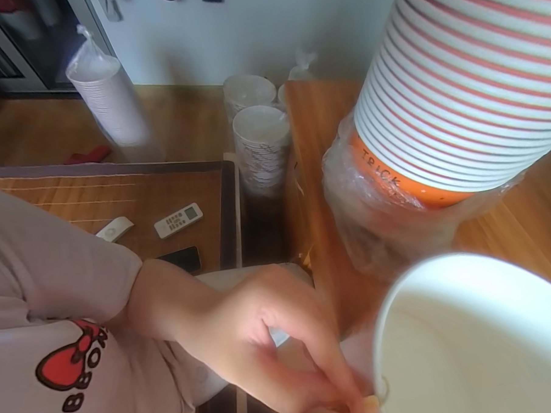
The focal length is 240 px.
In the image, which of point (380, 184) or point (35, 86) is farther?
point (35, 86)

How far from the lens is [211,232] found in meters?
0.700

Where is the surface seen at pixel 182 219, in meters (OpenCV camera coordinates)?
(-0.269, 0.036, 0.683)

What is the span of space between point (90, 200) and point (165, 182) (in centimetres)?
22.1

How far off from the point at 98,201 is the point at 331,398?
2.690 ft

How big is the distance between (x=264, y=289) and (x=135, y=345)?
11.12 inches

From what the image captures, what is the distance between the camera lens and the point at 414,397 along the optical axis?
0.809 feet

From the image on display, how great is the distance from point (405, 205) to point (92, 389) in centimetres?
35.5

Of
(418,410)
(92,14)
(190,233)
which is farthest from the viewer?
(92,14)

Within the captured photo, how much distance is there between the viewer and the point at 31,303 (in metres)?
0.202

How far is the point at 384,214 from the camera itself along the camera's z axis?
26.3cm

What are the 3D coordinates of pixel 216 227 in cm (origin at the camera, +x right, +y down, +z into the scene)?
(-17.3, 6.1, 69.7)

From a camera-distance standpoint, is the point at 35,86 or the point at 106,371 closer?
the point at 106,371

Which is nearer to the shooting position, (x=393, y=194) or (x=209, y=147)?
(x=393, y=194)

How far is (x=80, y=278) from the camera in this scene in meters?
0.250

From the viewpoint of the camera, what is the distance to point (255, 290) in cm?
15.3

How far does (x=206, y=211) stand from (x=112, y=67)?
63.7 cm

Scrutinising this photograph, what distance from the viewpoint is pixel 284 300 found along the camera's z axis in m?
0.146

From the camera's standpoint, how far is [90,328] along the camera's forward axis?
232 millimetres

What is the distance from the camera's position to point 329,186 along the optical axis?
31.6 cm

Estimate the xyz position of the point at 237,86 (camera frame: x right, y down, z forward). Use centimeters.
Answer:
(-13.3, -41.7, 82.4)

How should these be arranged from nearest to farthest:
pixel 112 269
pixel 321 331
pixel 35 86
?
1. pixel 321 331
2. pixel 112 269
3. pixel 35 86

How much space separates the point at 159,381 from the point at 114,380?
0.101m
